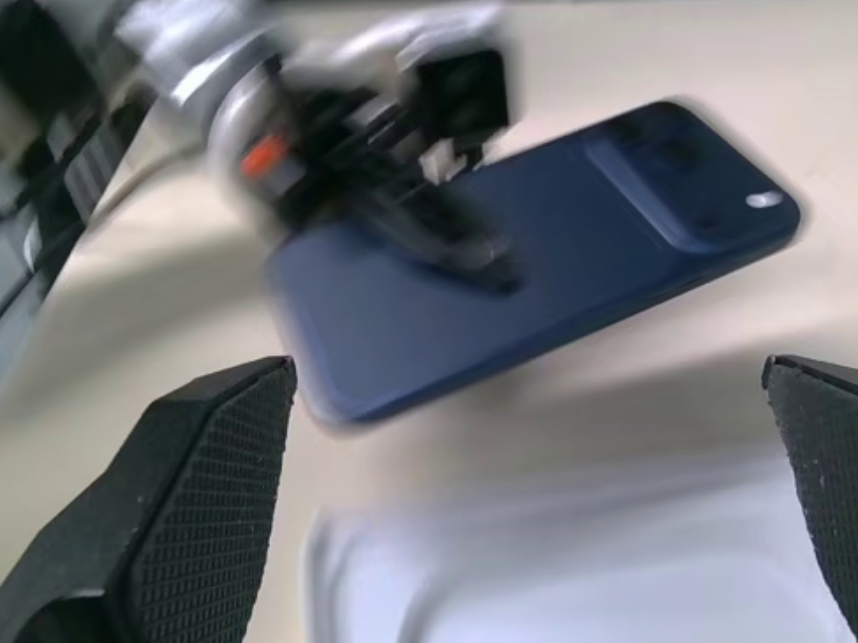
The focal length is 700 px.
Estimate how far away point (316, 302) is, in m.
0.21
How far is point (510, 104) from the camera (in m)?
0.27
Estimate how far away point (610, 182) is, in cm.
21.8
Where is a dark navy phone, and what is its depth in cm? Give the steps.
Pixel: (638, 208)
Endpoints: (293, 343), (760, 171)
Apparent size = √((760 − 293)² + (343 − 171)²) = 498 px
True size ≈ 15.1 cm
Depth = focal length × true size / apparent size = 700 × 15.1 / 498 = 21.2 cm
